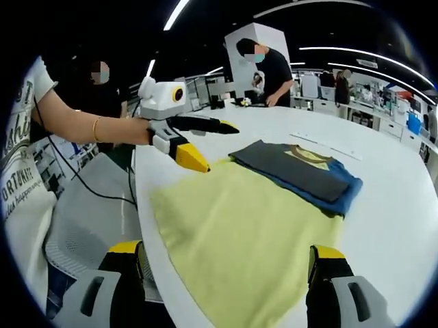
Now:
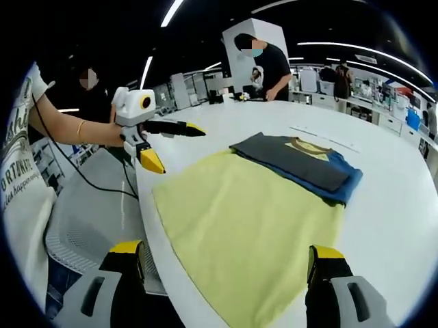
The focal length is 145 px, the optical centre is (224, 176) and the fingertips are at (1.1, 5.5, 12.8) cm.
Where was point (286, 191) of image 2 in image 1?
[284, 201]
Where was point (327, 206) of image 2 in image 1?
[325, 217]
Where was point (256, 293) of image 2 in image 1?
[252, 302]
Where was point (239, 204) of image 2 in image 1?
[236, 214]
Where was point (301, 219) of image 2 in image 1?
[299, 229]
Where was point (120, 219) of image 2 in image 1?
[120, 226]
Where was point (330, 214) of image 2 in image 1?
[328, 224]
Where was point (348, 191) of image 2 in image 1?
[347, 201]
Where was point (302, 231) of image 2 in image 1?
[300, 240]
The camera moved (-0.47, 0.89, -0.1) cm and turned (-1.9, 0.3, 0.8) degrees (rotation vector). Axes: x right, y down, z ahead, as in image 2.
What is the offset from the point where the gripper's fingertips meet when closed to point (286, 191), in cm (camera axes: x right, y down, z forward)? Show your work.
In image 1: (284, 201)
Lens distortion: small
Corrected for the turn = (284, 201) rotated by (1.9, -0.3, -0.8) degrees = (283, 195)
Disparity in y = 195 - 191 = 4 px, too small to triangulate
Depth ≈ 24.3 cm
Right of the camera ≈ 11.2 cm
Down from the camera ≈ 2.7 cm
From the fingertips = (right, down, depth) - fingertips = (11.2, 2.7, 24.3) - (1.1, 5.5, 12.8) = (10.1, -2.8, 11.5) cm
Would closing now pinch that exact spot? no
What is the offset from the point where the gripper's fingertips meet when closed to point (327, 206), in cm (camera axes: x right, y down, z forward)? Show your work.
In image 1: (325, 217)
Lens distortion: too large to triangulate
Depth ≈ 19.6 cm
Right of the camera ≈ 17.4 cm
Down from the camera ≈ 4.9 cm
From the fingertips = (right, down, depth) - fingertips = (17.4, 4.9, 19.6) - (1.1, 5.5, 12.8) = (16.3, -0.6, 6.8) cm
Would closing now pinch that exact spot? no
